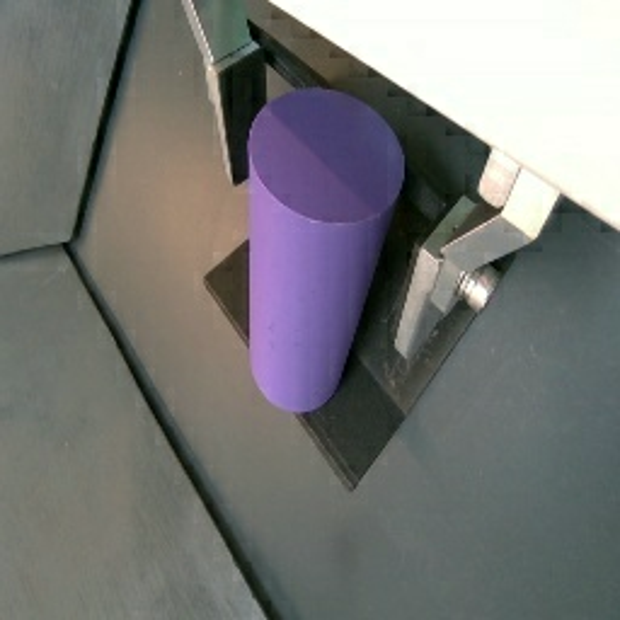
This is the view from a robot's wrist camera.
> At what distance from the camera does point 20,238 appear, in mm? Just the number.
344
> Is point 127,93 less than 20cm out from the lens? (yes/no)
no
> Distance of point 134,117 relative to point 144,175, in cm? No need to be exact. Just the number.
4
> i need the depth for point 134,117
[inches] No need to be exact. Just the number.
12
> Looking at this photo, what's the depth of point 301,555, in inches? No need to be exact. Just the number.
10
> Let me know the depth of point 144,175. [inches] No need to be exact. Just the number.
12
